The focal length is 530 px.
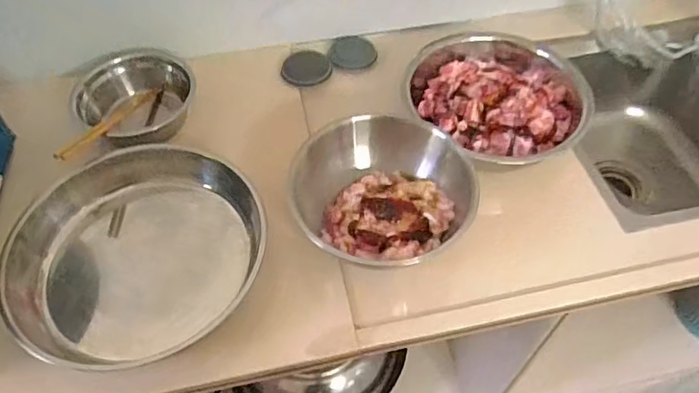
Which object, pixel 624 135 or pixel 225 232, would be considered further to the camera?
pixel 624 135

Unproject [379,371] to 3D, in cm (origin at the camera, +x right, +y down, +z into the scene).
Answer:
(6.9, 40.7, 124.1)

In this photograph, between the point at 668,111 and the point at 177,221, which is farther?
the point at 668,111

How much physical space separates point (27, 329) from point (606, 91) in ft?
3.292

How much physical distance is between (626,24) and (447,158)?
49.3cm

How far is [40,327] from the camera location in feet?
1.912

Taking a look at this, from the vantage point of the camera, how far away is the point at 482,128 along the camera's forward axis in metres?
0.731

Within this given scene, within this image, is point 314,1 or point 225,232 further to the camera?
point 314,1

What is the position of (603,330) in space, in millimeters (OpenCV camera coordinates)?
(603, 318, 1259)

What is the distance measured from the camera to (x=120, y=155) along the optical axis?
2.174 feet

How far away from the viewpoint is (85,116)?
0.754m

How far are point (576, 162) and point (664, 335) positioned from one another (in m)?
0.803

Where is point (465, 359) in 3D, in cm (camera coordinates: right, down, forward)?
(28.0, 39.4, 128.2)

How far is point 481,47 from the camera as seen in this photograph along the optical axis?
846 mm

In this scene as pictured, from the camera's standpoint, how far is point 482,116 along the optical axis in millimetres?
740

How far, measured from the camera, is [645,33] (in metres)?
0.872

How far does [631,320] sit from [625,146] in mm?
501

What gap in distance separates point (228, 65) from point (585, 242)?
0.604m

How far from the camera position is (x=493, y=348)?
126.8 cm

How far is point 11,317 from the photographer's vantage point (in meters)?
0.563

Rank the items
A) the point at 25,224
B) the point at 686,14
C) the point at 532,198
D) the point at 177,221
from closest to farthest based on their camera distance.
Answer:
the point at 25,224, the point at 177,221, the point at 532,198, the point at 686,14

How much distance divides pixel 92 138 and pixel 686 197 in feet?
3.164

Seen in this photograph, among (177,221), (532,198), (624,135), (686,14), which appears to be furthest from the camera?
(624,135)
